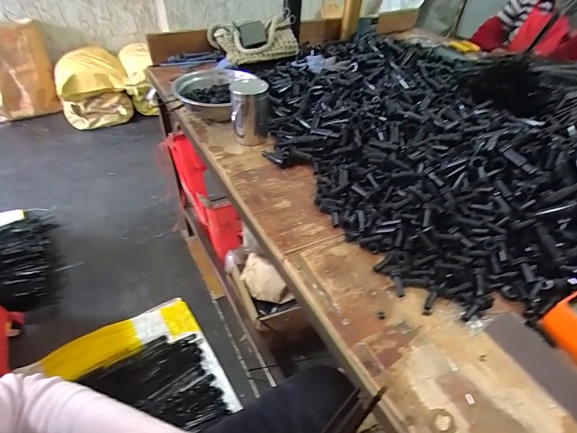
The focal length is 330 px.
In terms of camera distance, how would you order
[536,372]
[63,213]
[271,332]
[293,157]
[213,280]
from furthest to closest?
[63,213]
[213,280]
[271,332]
[293,157]
[536,372]

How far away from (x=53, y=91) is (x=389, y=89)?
2.169m

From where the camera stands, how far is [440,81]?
921 mm

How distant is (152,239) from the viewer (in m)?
1.491

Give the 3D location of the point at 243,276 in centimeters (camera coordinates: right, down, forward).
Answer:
(-14.6, 19.3, 105.3)

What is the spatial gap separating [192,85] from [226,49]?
274 mm

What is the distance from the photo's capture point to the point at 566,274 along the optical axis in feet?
1.560

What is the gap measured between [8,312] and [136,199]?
73.6cm

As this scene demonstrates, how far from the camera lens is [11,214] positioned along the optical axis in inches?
59.34

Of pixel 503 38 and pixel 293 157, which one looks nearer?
pixel 293 157

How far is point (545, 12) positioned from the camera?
1.302 metres

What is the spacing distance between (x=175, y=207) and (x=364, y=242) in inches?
50.25

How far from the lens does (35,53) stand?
191.5 centimetres

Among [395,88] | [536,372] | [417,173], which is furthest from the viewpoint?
[395,88]

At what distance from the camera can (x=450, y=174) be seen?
550 millimetres

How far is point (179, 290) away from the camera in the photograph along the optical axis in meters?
1.301

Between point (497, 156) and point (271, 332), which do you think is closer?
point (497, 156)

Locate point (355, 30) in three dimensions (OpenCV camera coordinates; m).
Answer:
(0.250, -0.692, 1.276)

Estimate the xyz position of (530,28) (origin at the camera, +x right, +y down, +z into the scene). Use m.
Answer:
(0.959, -0.743, 1.378)

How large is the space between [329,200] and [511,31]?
1387mm

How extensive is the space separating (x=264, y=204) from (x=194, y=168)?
2.528 feet

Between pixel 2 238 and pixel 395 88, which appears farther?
pixel 2 238

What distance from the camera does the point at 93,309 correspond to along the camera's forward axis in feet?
4.105
